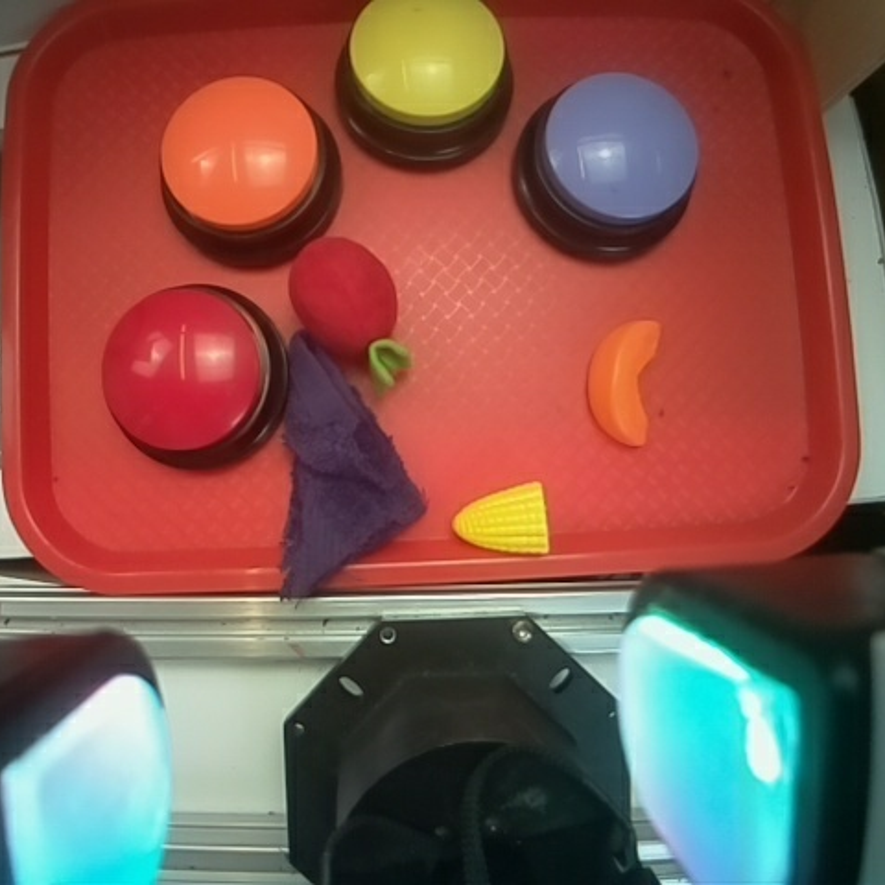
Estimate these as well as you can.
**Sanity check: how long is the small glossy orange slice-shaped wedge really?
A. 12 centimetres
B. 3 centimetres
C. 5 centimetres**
C

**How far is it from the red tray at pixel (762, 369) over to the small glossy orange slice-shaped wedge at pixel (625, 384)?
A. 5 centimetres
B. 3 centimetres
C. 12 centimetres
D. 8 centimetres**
D

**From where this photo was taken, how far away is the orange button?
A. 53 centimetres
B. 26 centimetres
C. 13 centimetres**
B

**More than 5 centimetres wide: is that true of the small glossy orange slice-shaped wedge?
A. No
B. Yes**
A

